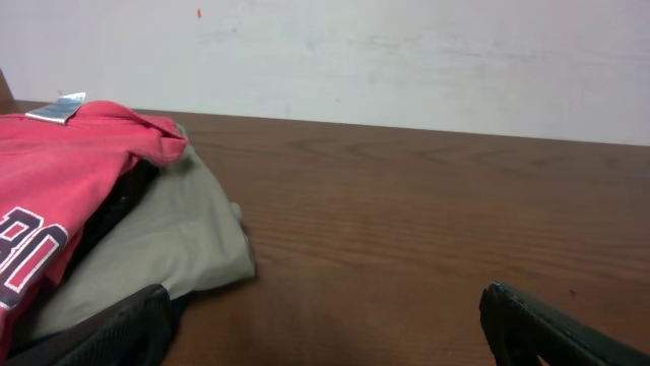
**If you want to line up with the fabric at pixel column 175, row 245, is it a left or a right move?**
Left

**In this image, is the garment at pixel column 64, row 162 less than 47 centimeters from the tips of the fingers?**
Yep

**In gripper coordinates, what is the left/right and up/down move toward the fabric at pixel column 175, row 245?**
Left: 10.7 centimeters and down: 6.9 centimeters

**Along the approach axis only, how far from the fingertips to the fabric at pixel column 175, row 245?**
Roughly 11.8 centimeters

